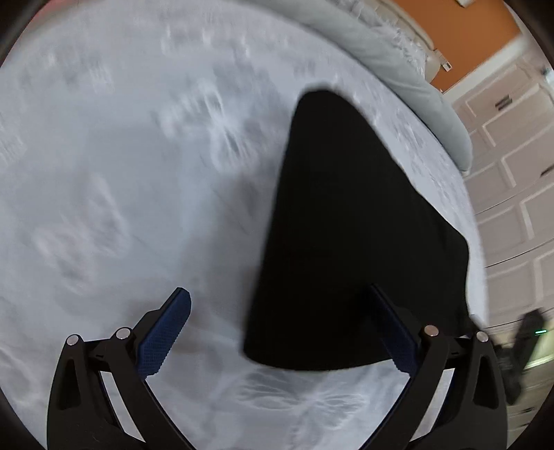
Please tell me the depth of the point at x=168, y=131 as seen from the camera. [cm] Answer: 15.0
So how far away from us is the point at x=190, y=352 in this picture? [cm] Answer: 10.7
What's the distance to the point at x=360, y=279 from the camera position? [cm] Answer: 13.4
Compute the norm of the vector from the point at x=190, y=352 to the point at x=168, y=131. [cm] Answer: 16.7
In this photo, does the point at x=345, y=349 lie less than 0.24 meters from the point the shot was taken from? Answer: Yes.
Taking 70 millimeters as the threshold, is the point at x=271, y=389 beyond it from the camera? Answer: Yes.
